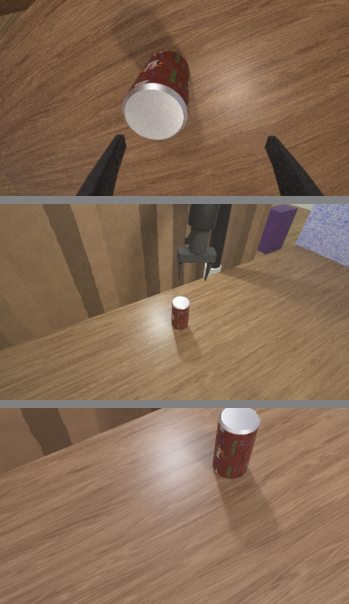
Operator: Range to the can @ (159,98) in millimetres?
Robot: Approx. 186 millimeters.
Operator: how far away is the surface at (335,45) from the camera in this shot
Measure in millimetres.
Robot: Approx. 253 millimeters.
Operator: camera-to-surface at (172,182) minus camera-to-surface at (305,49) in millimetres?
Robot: Approx. 157 millimeters.
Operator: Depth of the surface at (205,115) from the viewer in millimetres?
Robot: Approx. 334 millimeters.
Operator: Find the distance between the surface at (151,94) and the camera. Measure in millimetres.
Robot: Approx. 185 millimeters.
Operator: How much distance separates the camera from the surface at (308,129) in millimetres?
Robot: Approx. 332 millimeters.
